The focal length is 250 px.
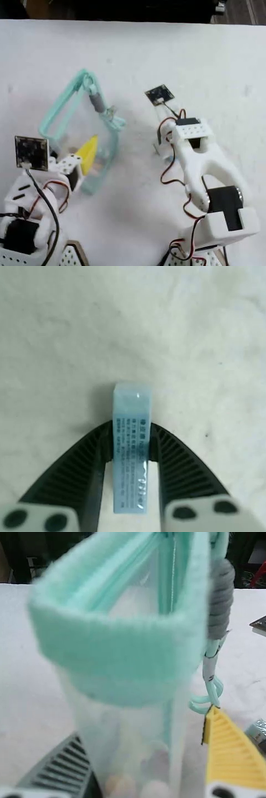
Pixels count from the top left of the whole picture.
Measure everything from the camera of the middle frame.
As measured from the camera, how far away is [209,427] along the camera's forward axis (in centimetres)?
14.6

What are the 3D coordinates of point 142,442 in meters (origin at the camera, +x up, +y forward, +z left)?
(-0.022, 0.127, -0.005)

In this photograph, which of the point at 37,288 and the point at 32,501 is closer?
the point at 32,501

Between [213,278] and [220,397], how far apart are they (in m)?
0.063

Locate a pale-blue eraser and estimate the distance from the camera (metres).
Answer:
(132, 449), 0.127 metres

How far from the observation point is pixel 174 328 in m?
0.133

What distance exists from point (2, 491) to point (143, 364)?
0.384ft

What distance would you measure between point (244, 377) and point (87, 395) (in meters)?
0.089

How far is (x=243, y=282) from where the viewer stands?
0.417ft

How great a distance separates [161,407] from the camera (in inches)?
5.68

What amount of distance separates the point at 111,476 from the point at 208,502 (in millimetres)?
91

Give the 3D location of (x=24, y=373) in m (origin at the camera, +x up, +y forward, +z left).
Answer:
(0.014, 0.139, 0.059)

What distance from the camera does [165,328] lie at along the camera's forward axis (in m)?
0.133

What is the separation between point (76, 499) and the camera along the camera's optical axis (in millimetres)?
85

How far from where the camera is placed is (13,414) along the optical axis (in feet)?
0.476

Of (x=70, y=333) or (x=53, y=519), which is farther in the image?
(x=70, y=333)

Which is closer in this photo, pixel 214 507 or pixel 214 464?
pixel 214 507

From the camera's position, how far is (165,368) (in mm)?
138
